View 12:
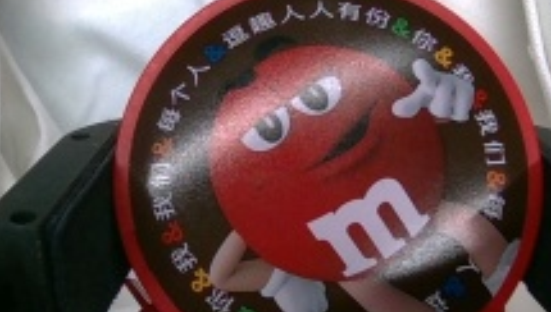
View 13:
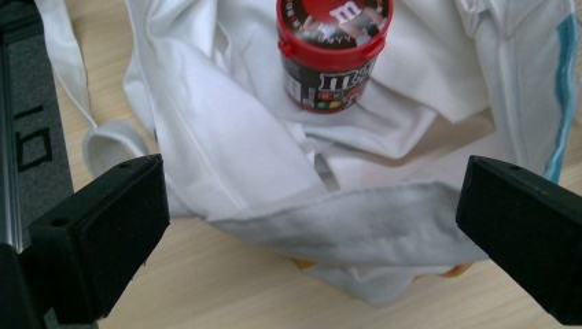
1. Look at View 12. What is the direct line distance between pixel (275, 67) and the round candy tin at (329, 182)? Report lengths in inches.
0.7 inches
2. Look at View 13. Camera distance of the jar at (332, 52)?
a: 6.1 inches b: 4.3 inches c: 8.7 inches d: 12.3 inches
a
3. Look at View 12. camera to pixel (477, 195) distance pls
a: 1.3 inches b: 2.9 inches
b
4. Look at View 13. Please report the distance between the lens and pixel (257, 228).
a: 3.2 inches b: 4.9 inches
b
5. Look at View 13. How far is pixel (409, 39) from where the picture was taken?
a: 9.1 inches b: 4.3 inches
a
